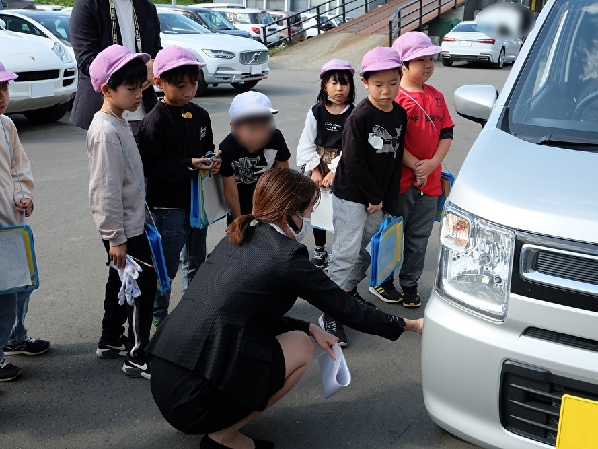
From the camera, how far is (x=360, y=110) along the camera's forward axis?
11.7ft

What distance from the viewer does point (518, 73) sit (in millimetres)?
3129

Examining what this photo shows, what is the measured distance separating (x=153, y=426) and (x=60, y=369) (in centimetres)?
78

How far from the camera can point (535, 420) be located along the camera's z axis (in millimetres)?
2145

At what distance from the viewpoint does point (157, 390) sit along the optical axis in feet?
8.20

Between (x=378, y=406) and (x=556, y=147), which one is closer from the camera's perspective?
(x=556, y=147)

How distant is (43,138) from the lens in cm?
883

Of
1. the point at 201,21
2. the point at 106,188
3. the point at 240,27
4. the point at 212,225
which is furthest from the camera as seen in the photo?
the point at 240,27

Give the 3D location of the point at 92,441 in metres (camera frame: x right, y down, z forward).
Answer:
(-0.93, 0.97, 2.77)

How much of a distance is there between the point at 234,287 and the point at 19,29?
34.0 feet

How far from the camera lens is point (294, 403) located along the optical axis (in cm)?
310

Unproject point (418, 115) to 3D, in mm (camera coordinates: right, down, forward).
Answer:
(748, -681, 3877)

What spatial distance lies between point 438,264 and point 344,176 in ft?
4.31

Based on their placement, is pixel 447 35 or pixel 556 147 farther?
pixel 447 35

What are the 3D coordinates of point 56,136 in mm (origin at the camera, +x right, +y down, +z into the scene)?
(-3531, -1285, 8995)

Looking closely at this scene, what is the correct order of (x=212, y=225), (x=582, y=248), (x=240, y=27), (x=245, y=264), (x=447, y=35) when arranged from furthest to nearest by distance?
(x=240, y=27) → (x=447, y=35) → (x=212, y=225) → (x=245, y=264) → (x=582, y=248)

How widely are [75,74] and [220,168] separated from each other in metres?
6.78

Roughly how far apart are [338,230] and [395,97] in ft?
2.82

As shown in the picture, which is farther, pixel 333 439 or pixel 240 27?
pixel 240 27

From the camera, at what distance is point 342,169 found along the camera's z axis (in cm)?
369

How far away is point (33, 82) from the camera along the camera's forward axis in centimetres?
849

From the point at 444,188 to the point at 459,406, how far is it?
2192mm

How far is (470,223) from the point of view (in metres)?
2.30
